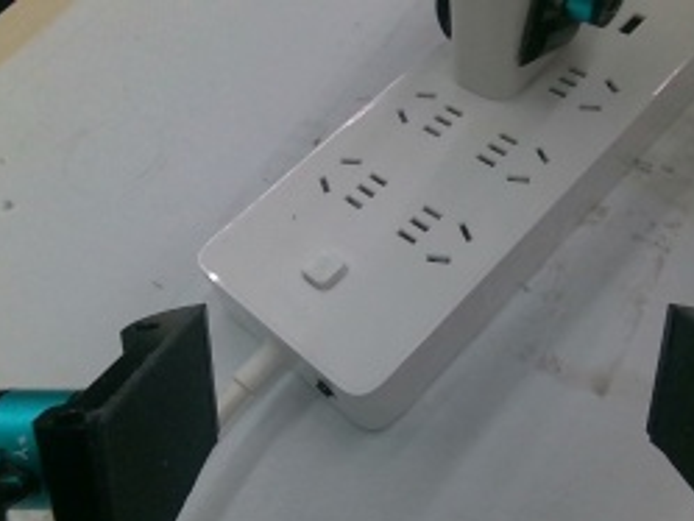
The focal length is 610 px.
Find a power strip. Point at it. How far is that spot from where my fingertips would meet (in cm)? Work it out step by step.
Where the fingertips would meet: pixel (430, 374), depth ≈ 11.4 cm
Power strip: pixel (372, 260), depth ≈ 20.0 cm
Forward = object depth - fingertip depth = 20.0 - 11.4 = 8.6 cm
Right of the fingertips ≈ -1.2 cm
Down from the fingertips ≈ -3.2 cm
Total distance = √(forward² + right² + down²) = √(8.6² + (-1.2)² + (-3.2)²) = 9.3 cm
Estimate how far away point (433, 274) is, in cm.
19.4
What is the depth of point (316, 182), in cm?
22.0
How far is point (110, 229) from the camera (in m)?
0.266
